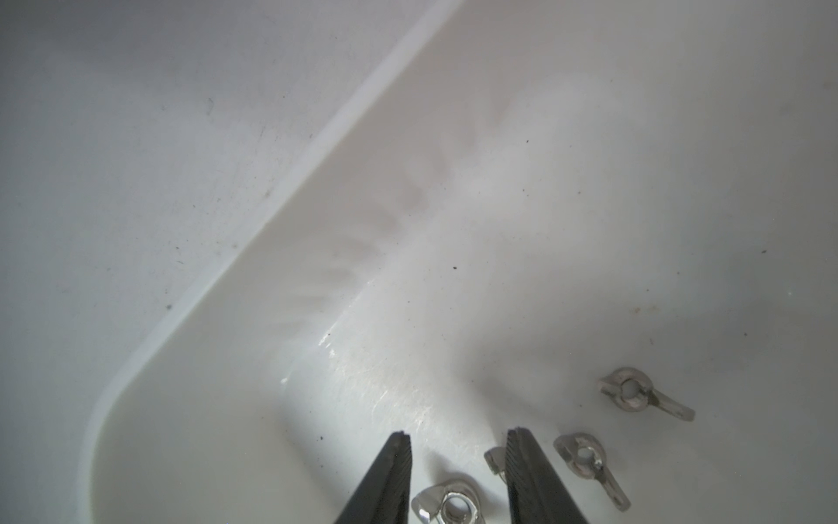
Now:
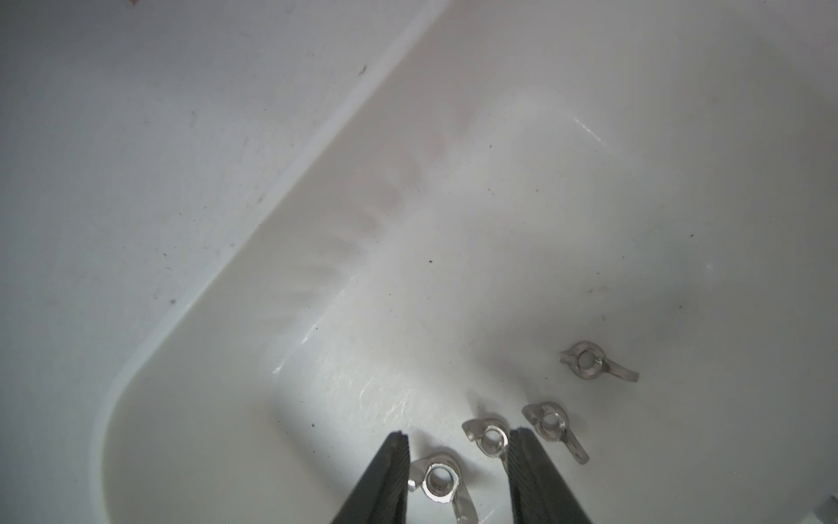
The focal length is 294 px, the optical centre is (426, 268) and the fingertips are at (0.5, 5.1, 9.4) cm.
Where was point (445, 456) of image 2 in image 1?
[463, 484]
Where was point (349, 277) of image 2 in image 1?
[365, 280]
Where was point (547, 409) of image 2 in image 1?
[581, 442]
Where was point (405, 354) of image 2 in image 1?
[424, 369]
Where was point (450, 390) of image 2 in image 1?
[471, 412]
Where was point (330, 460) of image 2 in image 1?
[338, 475]
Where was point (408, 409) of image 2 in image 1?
[424, 429]
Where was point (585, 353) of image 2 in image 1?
[629, 382]
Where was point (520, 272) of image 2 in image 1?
[556, 285]
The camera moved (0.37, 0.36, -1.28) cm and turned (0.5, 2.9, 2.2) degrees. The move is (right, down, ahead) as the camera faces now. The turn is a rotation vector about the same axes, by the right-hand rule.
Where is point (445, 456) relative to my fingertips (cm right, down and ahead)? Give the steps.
Match in image 1: (463, 484)
Lens distortion: small
Corrected for the turn = (463, 484) rotated by (-0.5, -2.9, -2.2) degrees = (456, 485)
Parallax in y = 485 − 456 = 29 px
Pixels from centre = 485 − 268 = 217 px
Depth = (focal length × move down − pixels from centre × move ahead) ÷ parallax = (294 × 0.36 − 217 × (-1.28)) ÷ 29 = (105.84 − (-277.76)) ÷ 29 = 383.6 ÷ 29 = 13.2 cm
Right of the camera ≈ 0.9 cm
Down from the camera ≈ 7.9 cm
Offset = (right, down, depth) − fingertips = (0.9, 7.9, 13.2) − (0.5, 5.1, 9.4) = (0.4, 2.8, 3.8) cm
Between the fingers? no
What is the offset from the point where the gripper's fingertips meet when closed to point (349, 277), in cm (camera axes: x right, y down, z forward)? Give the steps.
Match in image 1: (365, 280)
Lens distortion: small
Corrected for the turn = (365, 280) rotated by (-0.5, -2.9, -2.2) degrees = (350, 285)
Parallax in y = 285 − 277 = 8 px, too small to triangulate
Estimated depth ≈ 14.3 cm
Right of the camera = (x − centre x) × depth ÷ focal length = (349 − 426) × 14.3 ÷ 294 = -3.7 cm
Down from the camera = (y − centre y) × depth ÷ focal length = (277 − 268) × 14.3 ÷ 294 = 0.4 cm
Offset = (right, down, depth) − fingertips = (-3.7, 0.4, 14.3) − (0.5, 5.1, 9.4) = (-4.2, -4.7, 4.9) cm
Between the fingers? no
